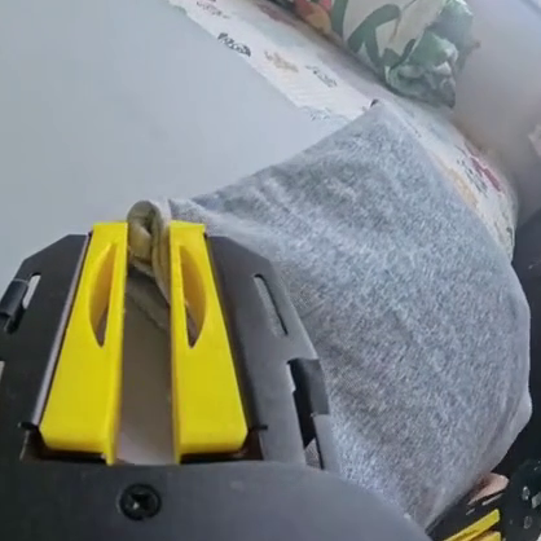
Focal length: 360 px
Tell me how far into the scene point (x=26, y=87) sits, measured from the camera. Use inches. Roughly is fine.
Point (x=26, y=87) sits about 10 inches away.
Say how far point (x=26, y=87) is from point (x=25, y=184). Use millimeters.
Estimated: 136 millimeters.
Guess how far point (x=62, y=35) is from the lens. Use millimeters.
About 339 millimeters.
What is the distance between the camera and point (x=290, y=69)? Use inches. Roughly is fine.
Approximately 25 inches.
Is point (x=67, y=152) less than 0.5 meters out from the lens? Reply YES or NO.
YES
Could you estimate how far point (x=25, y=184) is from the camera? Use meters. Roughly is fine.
Its depth is about 0.22 meters.
